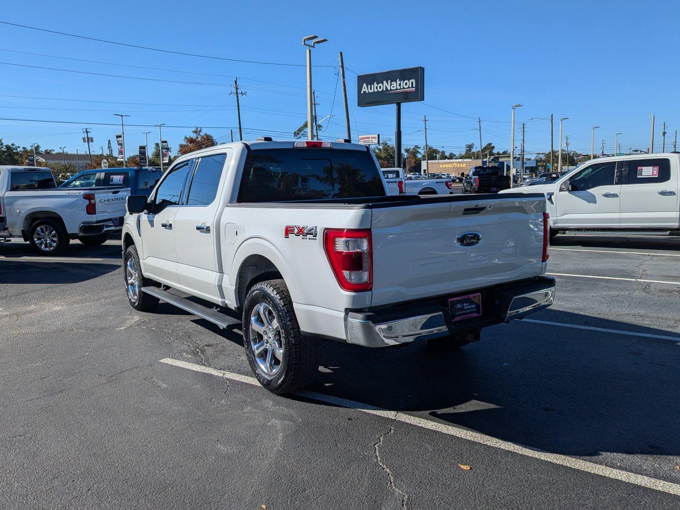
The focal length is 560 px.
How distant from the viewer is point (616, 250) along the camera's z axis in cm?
1218

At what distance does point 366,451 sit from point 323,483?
1.50ft

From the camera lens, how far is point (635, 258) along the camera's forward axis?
10964mm

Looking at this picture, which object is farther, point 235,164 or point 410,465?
point 235,164

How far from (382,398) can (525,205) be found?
1.88m

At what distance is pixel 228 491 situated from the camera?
10.3 feet

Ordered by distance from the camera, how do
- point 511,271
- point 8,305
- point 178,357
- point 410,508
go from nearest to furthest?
point 410,508, point 511,271, point 178,357, point 8,305

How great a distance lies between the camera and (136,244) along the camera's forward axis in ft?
23.5

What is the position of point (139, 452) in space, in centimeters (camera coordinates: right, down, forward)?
(-128, 126, 359)

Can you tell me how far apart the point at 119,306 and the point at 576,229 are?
1007 cm

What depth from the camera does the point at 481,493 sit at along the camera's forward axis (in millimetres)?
3082

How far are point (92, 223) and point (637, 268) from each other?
11.1 m

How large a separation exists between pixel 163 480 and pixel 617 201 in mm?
11851

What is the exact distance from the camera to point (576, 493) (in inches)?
120

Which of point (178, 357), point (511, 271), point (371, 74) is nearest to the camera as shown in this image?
point (511, 271)

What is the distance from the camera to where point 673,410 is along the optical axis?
13.3 ft

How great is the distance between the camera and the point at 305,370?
13.7 ft

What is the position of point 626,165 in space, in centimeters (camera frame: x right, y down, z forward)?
(626, -195, 1237)

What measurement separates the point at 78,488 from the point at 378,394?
7.27ft

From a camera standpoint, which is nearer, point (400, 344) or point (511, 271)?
point (400, 344)

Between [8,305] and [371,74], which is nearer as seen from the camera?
[8,305]

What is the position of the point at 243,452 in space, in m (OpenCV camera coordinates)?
(-0.61, 1.25, 3.57)

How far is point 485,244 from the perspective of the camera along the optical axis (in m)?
4.18
